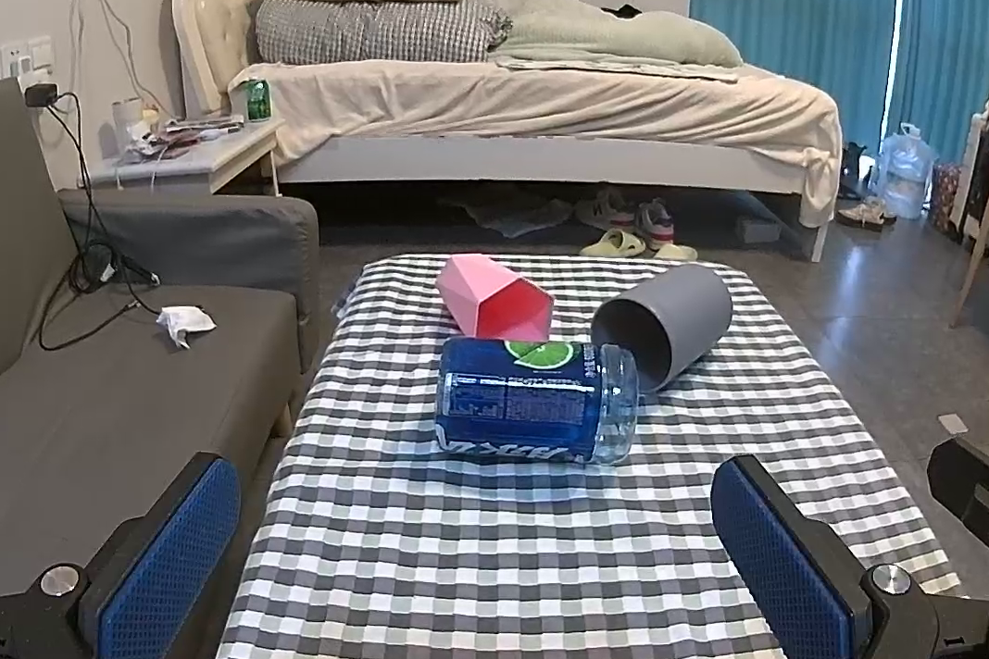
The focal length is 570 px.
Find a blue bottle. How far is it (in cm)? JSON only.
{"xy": [505, 399], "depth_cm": 30.1}
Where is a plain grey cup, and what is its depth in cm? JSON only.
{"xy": [674, 316], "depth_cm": 36.5}
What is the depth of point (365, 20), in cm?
167.2
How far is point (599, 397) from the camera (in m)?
0.29
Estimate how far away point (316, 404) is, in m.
0.38
